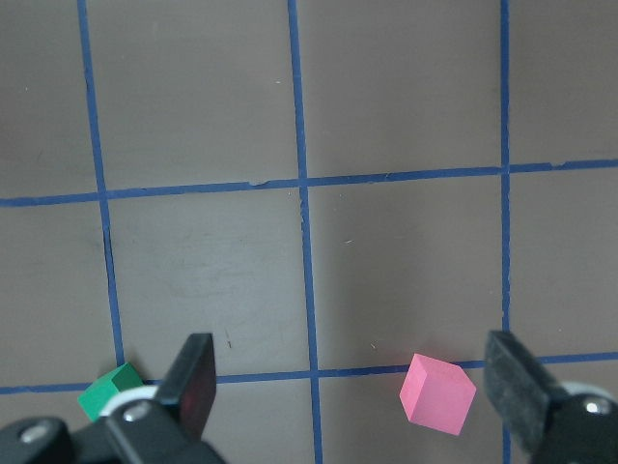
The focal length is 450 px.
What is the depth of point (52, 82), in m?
0.52
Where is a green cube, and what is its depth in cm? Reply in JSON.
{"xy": [123, 379], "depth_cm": 53.2}
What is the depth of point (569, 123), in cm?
52.3
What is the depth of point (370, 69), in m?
0.52
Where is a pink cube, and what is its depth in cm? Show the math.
Position in the image: (436, 395)
Edge pixels: (404, 383), (470, 405)
Span in the image = √((470 − 404)² + (405 − 383)²) = 70 px
Real span ≈ 7.8 cm
Distance from the camera = focal length × real span / span in the image = 450 × 7.8 / 70 = 50.1 cm
